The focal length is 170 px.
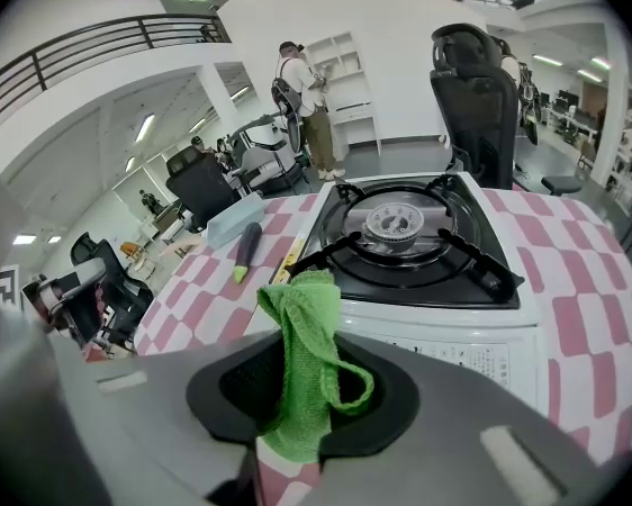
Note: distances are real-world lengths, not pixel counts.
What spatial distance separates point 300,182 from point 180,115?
4.439m

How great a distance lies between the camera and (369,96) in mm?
1963

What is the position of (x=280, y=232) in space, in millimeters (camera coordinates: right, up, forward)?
(-83, 49, 392)

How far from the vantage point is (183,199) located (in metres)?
1.267

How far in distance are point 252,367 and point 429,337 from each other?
112 millimetres

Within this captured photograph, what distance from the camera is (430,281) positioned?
12.8 cm

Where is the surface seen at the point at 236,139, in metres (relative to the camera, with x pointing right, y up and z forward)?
(-1.078, 1.558, 1.935)

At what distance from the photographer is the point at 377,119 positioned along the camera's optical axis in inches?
87.40

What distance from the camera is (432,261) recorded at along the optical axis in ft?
0.460

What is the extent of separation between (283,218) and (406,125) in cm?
304.0

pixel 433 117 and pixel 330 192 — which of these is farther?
pixel 433 117

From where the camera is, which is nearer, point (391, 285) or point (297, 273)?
point (391, 285)

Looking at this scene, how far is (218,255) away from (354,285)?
0.392 meters

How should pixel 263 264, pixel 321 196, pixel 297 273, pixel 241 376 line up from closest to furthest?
1. pixel 241 376
2. pixel 297 273
3. pixel 321 196
4. pixel 263 264

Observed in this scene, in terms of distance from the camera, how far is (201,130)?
4152 millimetres

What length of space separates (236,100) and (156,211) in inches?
159.27

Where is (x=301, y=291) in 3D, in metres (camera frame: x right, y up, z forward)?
(-0.008, -0.022, 0.093)

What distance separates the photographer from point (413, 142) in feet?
7.705

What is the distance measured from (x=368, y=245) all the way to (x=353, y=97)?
306.8 cm

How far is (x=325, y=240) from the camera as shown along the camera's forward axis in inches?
8.14

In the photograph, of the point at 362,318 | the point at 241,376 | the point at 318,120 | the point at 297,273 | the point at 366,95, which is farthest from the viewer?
the point at 366,95

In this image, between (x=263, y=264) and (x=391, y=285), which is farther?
(x=263, y=264)

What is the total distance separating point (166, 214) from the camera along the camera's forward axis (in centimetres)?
343.4
